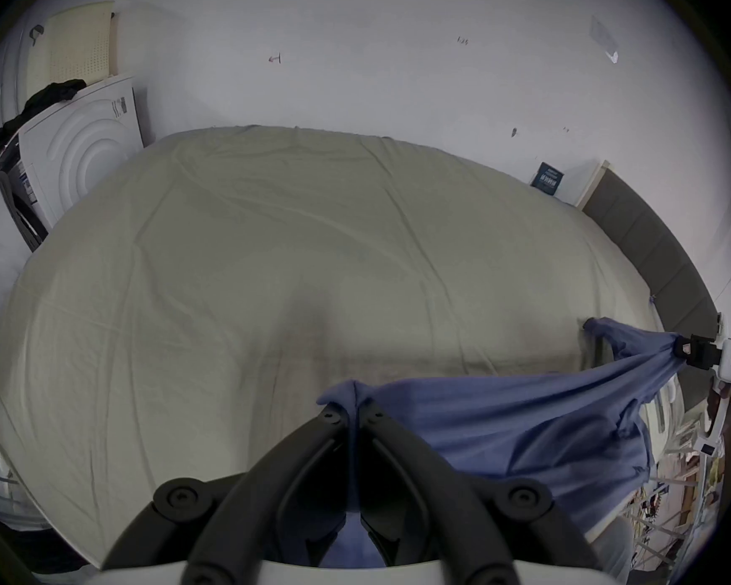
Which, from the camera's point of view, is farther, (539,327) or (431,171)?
(431,171)

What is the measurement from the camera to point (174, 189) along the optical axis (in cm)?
34.0

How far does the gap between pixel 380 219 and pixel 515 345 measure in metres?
0.269

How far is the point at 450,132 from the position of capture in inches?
30.46

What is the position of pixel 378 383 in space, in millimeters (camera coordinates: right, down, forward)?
(12, 84, 210)

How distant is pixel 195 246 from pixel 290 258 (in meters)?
0.140

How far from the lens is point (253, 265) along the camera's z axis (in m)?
0.263

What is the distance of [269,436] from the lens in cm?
16.3

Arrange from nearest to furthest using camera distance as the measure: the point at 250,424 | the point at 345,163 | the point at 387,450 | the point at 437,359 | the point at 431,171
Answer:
the point at 387,450 < the point at 250,424 < the point at 437,359 < the point at 345,163 < the point at 431,171

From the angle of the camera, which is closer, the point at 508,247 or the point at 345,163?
the point at 508,247

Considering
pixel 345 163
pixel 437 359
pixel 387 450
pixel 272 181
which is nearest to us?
pixel 387 450

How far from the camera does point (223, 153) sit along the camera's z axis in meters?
0.462

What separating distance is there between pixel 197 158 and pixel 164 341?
0.506m

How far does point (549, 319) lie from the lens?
0.312 metres

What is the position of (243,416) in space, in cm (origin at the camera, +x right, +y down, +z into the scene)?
(-10.2, 10.6, 16.7)

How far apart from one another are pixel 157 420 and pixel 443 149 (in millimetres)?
1103

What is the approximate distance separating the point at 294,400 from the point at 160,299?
198 millimetres

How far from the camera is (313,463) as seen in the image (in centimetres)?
6.0

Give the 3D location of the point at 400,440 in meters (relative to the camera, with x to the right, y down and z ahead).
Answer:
(0.013, 0.050, 0.070)

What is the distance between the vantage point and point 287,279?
260 mm

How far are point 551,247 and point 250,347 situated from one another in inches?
25.40

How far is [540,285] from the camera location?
0.358 metres

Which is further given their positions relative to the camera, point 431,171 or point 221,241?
point 431,171
